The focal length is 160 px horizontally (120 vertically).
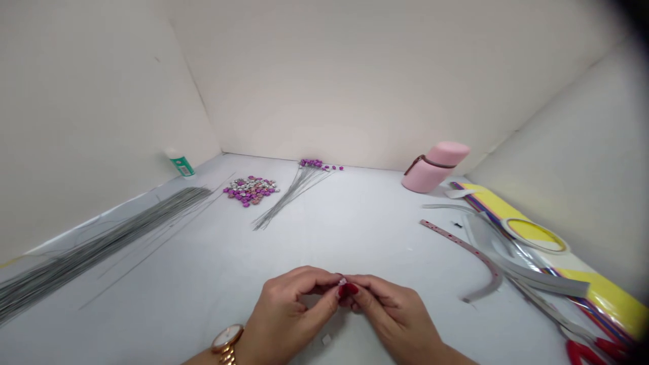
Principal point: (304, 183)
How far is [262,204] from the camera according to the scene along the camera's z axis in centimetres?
34.8

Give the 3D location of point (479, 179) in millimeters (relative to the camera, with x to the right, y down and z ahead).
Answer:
(544, -15, 492)

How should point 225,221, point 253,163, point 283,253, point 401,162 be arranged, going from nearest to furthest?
point 283,253, point 225,221, point 253,163, point 401,162

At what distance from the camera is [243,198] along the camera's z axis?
0.355 meters

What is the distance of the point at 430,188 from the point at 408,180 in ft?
0.181

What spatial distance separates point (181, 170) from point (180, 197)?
0.094 metres

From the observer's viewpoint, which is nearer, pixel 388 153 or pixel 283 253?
pixel 283 253

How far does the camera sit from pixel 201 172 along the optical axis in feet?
1.445

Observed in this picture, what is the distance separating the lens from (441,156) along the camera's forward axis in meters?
0.352

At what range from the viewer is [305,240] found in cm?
28.5

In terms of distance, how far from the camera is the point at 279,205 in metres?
0.348

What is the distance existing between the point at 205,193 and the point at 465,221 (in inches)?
23.02

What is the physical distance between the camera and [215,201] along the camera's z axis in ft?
1.121

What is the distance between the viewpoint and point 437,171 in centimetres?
36.7

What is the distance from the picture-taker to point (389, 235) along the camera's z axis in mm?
299

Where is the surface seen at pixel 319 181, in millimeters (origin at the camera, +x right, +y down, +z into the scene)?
(39, -5, 438)

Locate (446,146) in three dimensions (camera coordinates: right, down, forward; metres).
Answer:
(0.315, -0.107, 0.350)

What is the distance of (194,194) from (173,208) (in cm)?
5.3

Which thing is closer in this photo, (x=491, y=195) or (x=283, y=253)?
(x=283, y=253)

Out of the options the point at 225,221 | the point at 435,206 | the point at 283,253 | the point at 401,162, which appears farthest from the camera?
the point at 401,162

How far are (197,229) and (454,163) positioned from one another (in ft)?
1.800

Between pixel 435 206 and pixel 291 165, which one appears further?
pixel 291 165

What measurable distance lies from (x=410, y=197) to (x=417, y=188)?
41 mm
